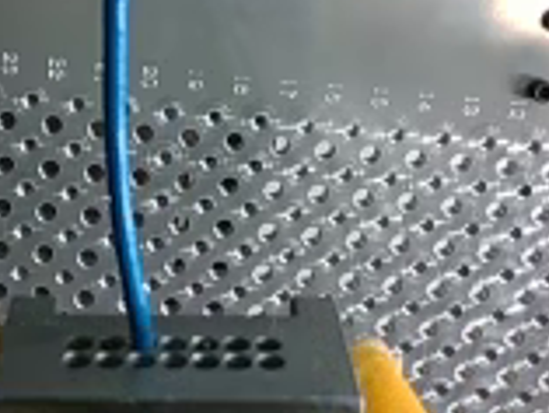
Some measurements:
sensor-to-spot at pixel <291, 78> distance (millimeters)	455
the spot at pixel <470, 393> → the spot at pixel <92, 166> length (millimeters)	208
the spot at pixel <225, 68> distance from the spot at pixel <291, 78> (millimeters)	29
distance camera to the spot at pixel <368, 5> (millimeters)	449
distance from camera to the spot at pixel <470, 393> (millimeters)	510
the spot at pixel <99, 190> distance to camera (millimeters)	460
